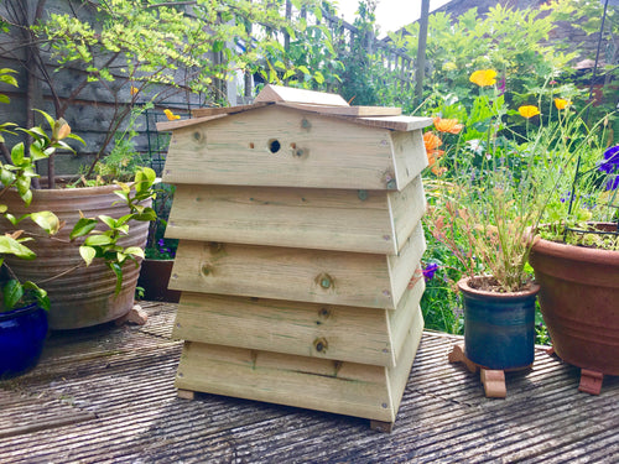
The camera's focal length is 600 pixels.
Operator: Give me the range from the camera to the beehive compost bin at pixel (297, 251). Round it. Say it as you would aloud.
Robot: One hundred thirty-six centimetres.
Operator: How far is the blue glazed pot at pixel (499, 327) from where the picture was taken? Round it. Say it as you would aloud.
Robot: One hundred fifty-two centimetres.
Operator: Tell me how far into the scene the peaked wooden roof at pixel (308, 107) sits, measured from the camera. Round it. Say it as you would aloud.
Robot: One hundred twenty-seven centimetres.
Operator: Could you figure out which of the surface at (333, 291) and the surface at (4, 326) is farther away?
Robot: The surface at (4, 326).
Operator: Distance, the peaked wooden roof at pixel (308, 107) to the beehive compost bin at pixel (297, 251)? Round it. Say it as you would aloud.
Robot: Thirty-two centimetres.
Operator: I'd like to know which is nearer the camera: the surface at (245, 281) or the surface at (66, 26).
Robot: The surface at (245, 281).
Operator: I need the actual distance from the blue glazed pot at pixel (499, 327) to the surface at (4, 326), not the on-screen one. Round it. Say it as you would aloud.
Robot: One hundred twenty-seven centimetres.
